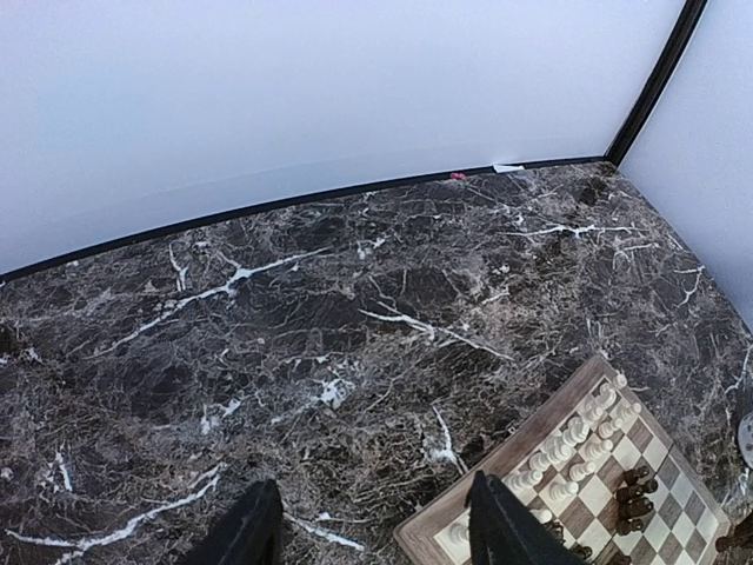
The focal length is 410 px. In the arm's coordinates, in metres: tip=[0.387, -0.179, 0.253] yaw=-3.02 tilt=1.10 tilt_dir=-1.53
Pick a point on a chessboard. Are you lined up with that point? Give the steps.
Chessboard: pixel (432, 546)
Where the gripper would land if lowered straight down: (327, 538)
Error right in the image ~ 0.079 m
Error up in the image ~ -0.009 m
Image right, in the arm's axes = (cos(yaw), sin(yaw)) = (cos(-3.02), sin(-3.02)) = (-0.993, -0.121)
Image up, in the arm's axes = (-sin(yaw), cos(yaw)) = (0.121, -0.993)
Move = error right * image right + error up * image up = 0.079 * (-0.993, -0.121) + (-0.009) * (0.121, -0.993) = (-0.080, -0.001) m
Target = tip + move = (0.387, -0.179) + (-0.080, -0.001) = (0.307, -0.180) m
Distance to move = sqrt((-0.080)**2 + (-0.001)**2) = 0.080 m
Lined up (within 0.02 m)? 0.080 >= 0.02, so no
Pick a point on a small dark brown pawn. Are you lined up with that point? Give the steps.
Small dark brown pawn: pixel (624, 494)
Where the gripper would land if lowered straight down: (327, 538)
Error right in the image ~ 0.268 m
Error up in the image ~ 0.011 m
Image right, in the arm's axes = (cos(yaw), sin(yaw)) = (cos(-3.02), sin(-3.02)) = (-0.993, -0.121)
Image up, in the arm's axes = (-sin(yaw), cos(yaw)) = (0.121, -0.993)
Move = error right * image right + error up * image up = 0.268 * (-0.993, -0.121) + 0.011 * (0.121, -0.993) = (-0.265, -0.043) m
Target = tip + move = (0.387, -0.179) + (-0.265, -0.043) = (0.122, -0.222) m
Distance to move = sqrt((-0.265)**2 + (-0.043)**2) = 0.268 m
Lined up (within 0.02 m)? 0.268 >= 0.02, so no
